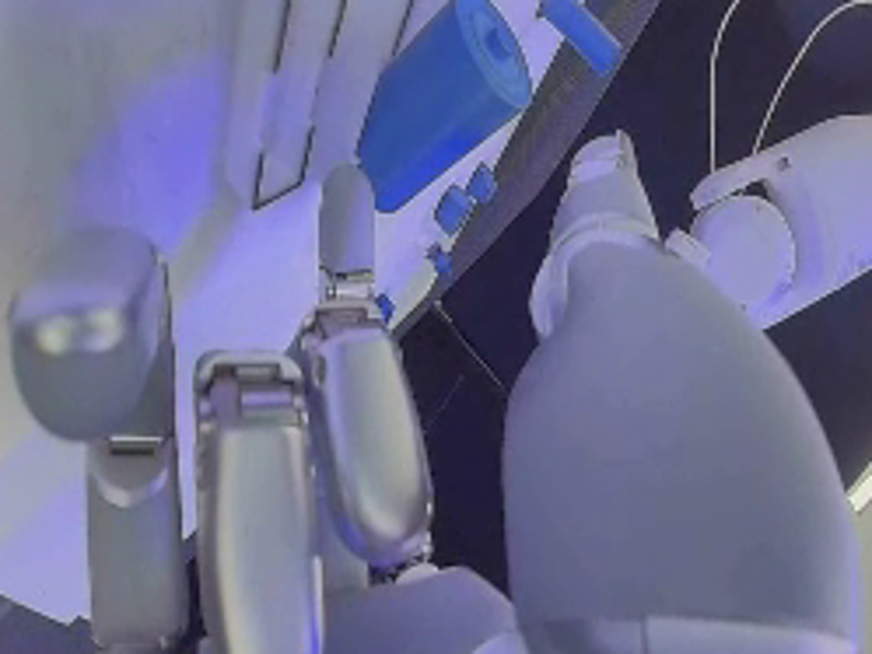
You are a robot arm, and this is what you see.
Prompt: Length of the blue cylinder?
(A) 4.0 in
(B) 1.0 in
(C) 0.5 in
(D) 2.0 in
Response: D

